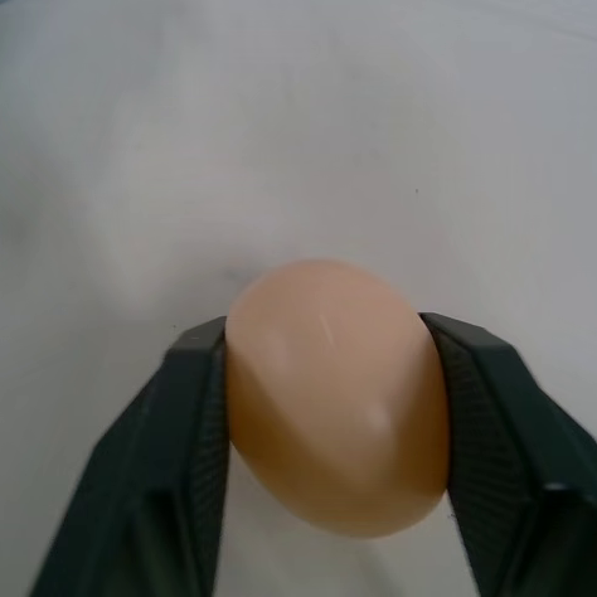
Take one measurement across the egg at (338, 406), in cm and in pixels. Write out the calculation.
Real span ≈ 4.6 cm
Opposite edges: (338, 261), (338, 532)
Apparent span = 532 − 261 = 271 px
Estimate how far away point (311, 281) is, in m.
0.087
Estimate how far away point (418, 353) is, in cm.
8.2
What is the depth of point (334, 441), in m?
0.074
